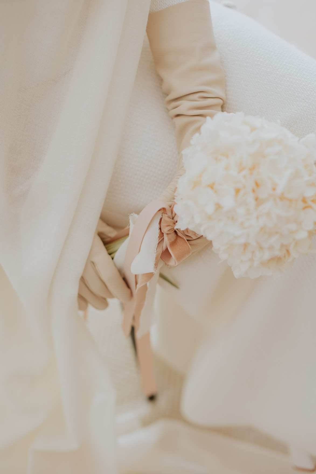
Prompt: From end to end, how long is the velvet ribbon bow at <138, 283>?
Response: 22.0 centimetres.

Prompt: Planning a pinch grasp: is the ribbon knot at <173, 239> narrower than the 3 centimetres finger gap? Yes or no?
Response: No.

